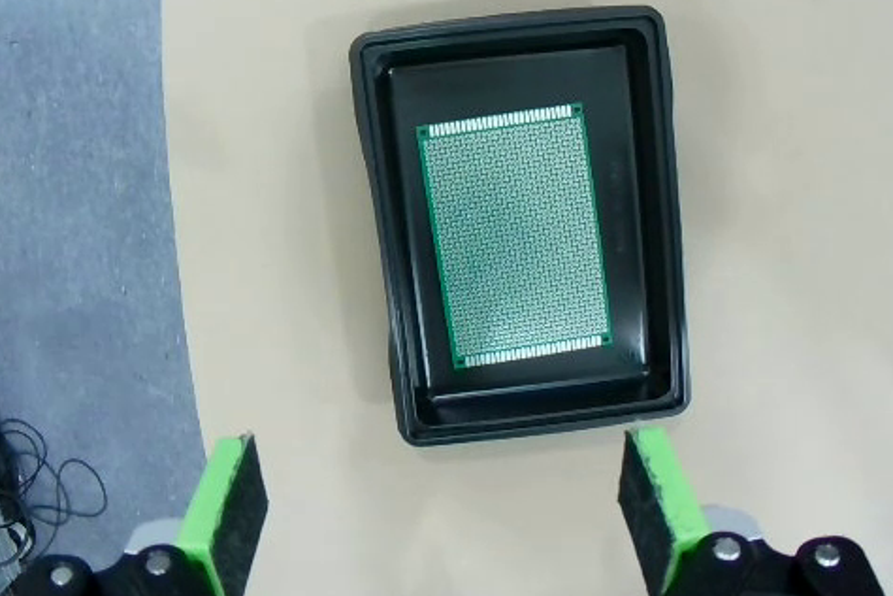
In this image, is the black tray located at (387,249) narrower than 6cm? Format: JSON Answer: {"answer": false}
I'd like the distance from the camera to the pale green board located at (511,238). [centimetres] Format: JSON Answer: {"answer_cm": 32.4}
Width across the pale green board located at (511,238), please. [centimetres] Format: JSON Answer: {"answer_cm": 7.9}
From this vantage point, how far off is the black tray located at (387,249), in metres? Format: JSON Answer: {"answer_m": 0.294}
